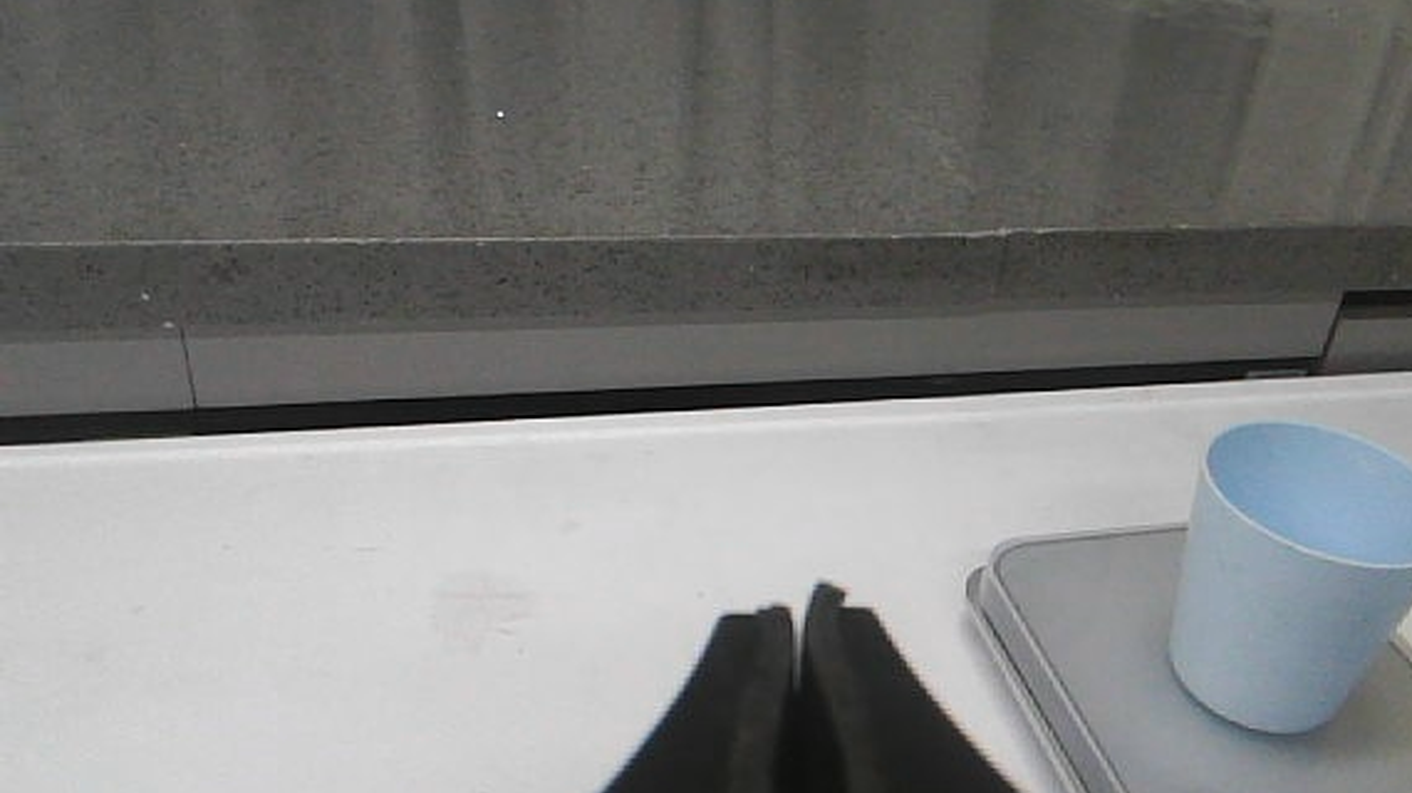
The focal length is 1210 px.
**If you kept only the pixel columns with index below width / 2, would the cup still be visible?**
no

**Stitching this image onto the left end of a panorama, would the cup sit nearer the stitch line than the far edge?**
yes

